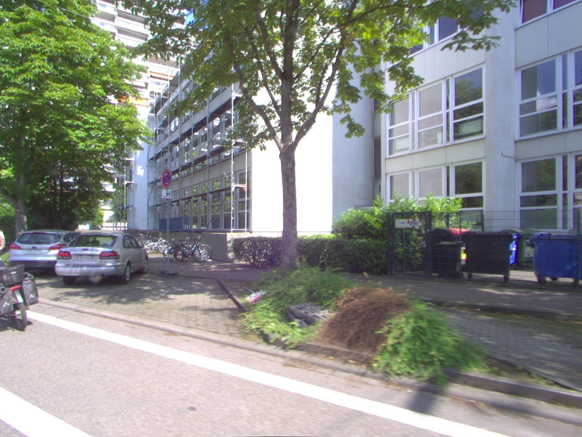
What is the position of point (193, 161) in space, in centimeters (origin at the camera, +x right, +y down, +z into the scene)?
(-670, -375, 2420)

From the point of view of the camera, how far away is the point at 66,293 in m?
8.25

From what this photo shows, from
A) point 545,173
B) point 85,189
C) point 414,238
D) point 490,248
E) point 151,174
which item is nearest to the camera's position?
point 490,248

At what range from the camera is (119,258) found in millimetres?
9362

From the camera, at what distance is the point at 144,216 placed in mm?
31199

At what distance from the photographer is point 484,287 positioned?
9.52 meters

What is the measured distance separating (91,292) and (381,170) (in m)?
18.7

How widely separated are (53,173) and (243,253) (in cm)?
1385

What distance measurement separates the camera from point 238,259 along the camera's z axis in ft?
52.8

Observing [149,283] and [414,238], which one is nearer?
[149,283]

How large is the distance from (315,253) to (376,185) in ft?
32.2

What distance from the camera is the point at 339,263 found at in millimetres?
11904

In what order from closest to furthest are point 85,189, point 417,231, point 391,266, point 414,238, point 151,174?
point 391,266, point 414,238, point 417,231, point 85,189, point 151,174

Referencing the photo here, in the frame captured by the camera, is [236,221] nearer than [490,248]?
No

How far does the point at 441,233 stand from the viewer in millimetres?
11975

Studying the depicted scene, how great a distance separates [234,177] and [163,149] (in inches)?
453

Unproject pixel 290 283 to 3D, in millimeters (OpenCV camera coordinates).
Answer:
(-10, 1055, 6048)

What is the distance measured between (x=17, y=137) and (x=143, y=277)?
9448mm

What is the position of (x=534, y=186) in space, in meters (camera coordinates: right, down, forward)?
(10.66, -1.32, 16.23)

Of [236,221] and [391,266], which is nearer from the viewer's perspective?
[391,266]

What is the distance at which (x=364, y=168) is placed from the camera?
2059 cm

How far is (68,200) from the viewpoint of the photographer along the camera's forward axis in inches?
808

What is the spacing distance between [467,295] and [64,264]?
996cm
